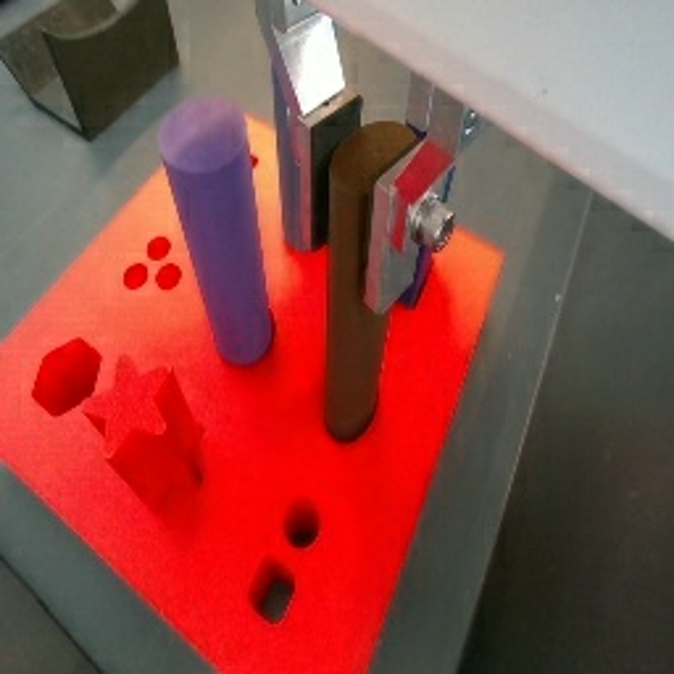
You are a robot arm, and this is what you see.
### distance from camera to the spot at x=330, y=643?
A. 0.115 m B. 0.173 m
B.

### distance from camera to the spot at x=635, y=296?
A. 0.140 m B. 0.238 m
B.

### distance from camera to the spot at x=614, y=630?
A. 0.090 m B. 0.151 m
B.

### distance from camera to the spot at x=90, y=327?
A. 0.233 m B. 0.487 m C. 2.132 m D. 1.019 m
A.

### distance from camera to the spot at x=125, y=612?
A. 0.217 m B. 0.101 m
A.

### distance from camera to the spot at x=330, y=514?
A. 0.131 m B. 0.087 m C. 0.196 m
C.

